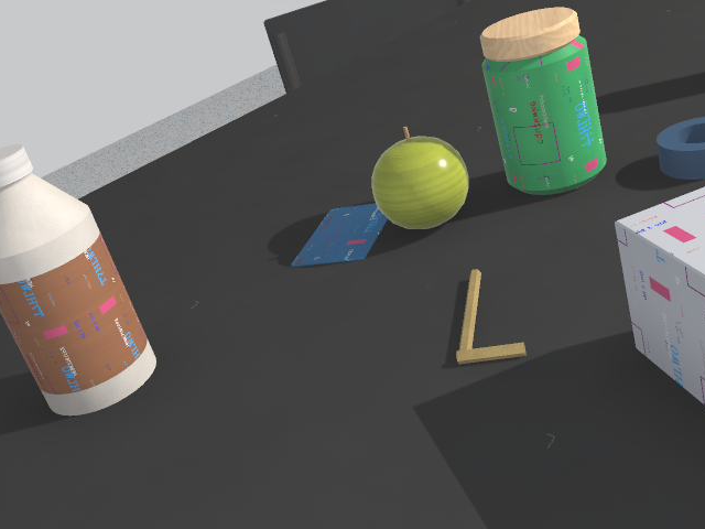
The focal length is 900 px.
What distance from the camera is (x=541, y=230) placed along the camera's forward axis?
546mm

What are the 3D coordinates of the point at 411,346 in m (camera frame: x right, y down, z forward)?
(0.031, 0.043, 0.471)

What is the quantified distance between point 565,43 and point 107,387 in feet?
1.10

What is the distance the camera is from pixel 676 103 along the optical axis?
0.67 metres

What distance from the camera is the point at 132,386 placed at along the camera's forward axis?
1.672 feet

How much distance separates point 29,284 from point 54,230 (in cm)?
3.1

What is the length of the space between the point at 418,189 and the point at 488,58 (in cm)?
9.4

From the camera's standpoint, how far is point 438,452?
1.275 ft

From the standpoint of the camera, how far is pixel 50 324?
18.84 inches

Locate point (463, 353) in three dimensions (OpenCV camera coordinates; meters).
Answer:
(0.054, 0.043, 0.441)

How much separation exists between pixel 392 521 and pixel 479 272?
0.19 meters

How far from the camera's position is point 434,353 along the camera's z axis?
0.46 m

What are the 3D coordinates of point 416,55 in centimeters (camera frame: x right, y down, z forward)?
(7.2, -23.4, 101.3)

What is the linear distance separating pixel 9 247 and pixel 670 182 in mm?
386

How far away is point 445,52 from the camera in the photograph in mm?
990

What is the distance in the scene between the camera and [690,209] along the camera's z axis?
1.233 ft

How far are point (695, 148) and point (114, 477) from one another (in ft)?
1.25

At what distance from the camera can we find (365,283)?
1.803ft
